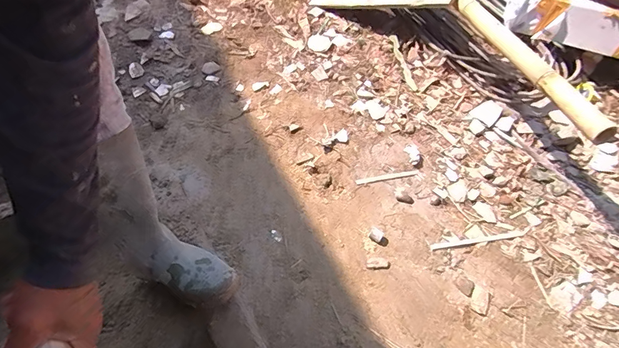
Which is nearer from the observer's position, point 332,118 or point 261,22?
point 332,118

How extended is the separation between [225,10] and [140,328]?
1.31 m

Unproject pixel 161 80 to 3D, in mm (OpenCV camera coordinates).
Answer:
(-520, -327, 1308)

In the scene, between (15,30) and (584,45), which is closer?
(15,30)

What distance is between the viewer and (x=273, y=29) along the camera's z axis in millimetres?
1525

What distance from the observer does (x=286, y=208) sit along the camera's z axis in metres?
1.03

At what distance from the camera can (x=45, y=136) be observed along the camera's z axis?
12.30 inches

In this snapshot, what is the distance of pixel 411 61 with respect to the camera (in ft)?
4.67

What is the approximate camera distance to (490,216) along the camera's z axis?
105.8cm

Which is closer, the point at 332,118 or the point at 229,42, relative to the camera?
the point at 332,118

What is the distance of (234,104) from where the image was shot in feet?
4.14

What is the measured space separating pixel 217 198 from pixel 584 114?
3.133 feet

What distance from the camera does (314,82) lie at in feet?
4.41

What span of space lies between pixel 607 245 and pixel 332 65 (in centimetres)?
101.9

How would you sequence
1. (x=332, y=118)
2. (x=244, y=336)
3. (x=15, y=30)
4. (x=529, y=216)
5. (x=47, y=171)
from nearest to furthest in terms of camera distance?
(x=15, y=30) < (x=47, y=171) < (x=244, y=336) < (x=529, y=216) < (x=332, y=118)

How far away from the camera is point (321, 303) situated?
2.875ft

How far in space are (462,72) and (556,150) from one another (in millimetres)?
411

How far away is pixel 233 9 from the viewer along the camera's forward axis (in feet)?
5.24

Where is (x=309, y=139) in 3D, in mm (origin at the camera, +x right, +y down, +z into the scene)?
(-1, -110, 1180)

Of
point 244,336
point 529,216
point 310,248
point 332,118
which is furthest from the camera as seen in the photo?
point 332,118

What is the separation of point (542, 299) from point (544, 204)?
29.2 cm

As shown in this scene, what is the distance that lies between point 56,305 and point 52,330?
0.02 m

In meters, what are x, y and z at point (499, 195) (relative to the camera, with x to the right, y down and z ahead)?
(0.557, 0.063, 1.096)
